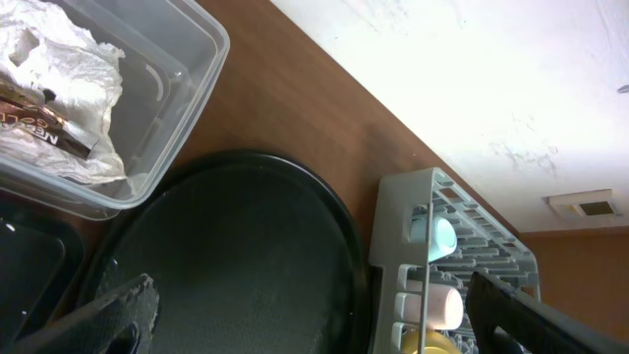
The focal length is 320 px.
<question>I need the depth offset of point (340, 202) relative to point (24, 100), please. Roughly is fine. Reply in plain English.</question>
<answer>The depth offset of point (340, 202) relative to point (24, 100) is 233 millimeters.</answer>
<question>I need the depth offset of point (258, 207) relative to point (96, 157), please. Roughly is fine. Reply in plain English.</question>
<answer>The depth offset of point (258, 207) relative to point (96, 157) is 121 millimeters.</answer>
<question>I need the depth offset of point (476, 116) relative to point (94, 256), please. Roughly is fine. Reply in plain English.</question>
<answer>The depth offset of point (476, 116) relative to point (94, 256) is 347 millimeters.</answer>
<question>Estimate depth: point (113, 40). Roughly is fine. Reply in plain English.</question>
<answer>Point (113, 40) sits 319 millimeters from the camera.</answer>
